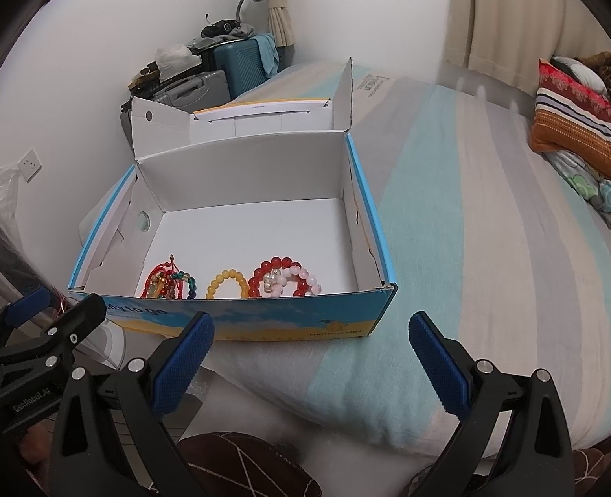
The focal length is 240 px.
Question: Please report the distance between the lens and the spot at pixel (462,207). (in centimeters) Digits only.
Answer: 36.5

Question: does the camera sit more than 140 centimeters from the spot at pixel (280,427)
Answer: Nope

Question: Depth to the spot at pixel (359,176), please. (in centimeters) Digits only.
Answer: 23.6

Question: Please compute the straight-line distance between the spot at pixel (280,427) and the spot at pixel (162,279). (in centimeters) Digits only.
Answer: 59.7

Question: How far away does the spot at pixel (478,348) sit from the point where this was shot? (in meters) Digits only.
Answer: 0.220

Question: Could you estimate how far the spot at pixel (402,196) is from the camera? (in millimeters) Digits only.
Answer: 384

